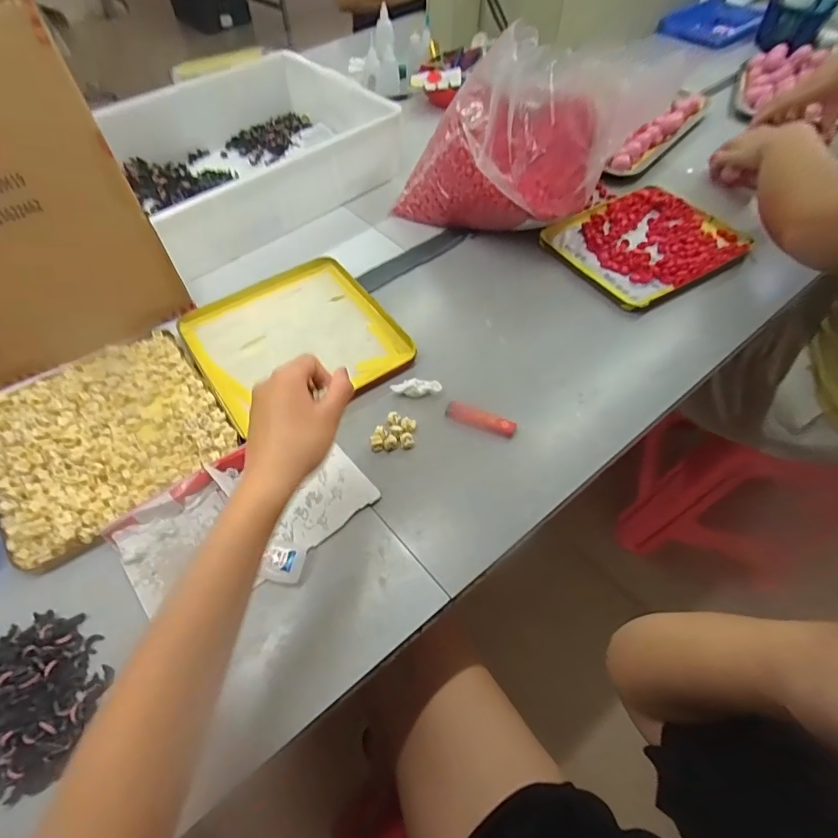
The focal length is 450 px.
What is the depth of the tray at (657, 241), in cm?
65.9
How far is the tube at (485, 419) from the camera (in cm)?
51.0
